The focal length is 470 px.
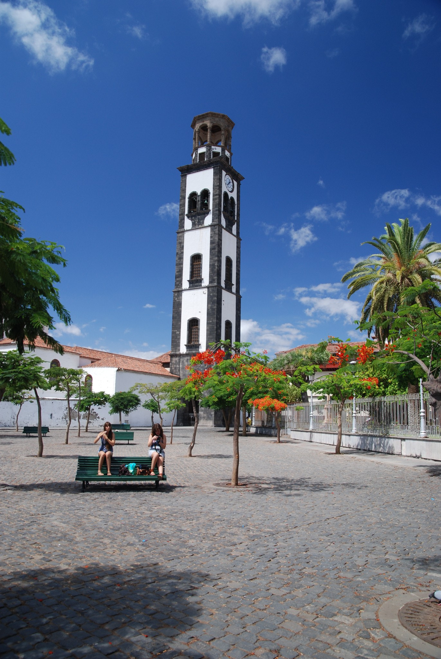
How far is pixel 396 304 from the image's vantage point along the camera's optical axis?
23219 millimetres

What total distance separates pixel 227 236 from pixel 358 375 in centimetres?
3032

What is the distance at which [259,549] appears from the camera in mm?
5430

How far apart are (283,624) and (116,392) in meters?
41.4

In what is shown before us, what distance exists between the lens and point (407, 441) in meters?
16.7

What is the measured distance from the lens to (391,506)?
8039mm

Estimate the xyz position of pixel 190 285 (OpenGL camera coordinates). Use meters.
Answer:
(-3.09, 4.49, -47.59)

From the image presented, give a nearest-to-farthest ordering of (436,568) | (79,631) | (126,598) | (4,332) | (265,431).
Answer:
1. (79,631)
2. (126,598)
3. (436,568)
4. (4,332)
5. (265,431)

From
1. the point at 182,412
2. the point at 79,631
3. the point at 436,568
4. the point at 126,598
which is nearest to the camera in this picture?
the point at 79,631

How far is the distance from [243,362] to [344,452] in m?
11.5

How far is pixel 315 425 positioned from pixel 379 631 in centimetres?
2342

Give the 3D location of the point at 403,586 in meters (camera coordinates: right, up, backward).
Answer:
(1.69, -2.37, -4.29)

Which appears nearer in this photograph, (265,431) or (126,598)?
(126,598)

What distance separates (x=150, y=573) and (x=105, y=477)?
4943mm

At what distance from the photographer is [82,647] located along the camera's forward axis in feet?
10.3

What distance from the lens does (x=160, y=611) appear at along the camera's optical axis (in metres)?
3.72

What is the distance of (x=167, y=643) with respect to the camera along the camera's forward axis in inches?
127

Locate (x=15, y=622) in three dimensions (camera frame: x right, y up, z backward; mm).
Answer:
(-1531, -2182, -3473)

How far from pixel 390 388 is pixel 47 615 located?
2493 cm

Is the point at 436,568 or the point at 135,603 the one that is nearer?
the point at 135,603

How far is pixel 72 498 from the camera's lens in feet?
28.3

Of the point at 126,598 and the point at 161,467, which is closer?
the point at 126,598

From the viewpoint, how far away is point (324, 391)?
763 inches
